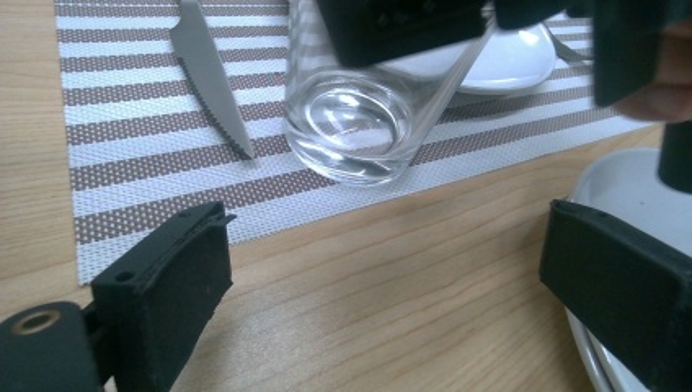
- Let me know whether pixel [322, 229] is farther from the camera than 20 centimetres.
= No.
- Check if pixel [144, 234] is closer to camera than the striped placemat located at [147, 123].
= Yes.
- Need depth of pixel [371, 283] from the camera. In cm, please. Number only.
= 13.1
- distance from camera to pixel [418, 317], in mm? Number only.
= 128
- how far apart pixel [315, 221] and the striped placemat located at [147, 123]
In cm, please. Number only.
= 8.4
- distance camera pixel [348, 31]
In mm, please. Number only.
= 85
